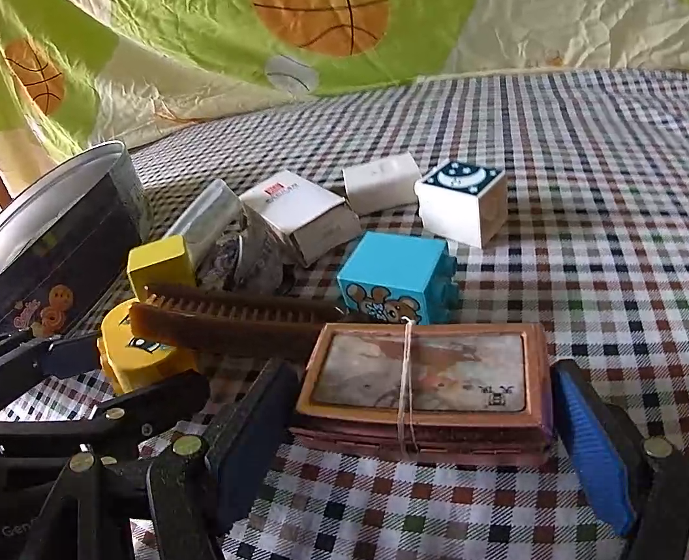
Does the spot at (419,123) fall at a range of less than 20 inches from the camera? yes
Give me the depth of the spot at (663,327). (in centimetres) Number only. 12.9
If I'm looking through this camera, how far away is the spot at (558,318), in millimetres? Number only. 152
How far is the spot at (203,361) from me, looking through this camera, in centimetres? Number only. 19.0
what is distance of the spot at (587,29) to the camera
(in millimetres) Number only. 318
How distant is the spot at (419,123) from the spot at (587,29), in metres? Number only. 0.236
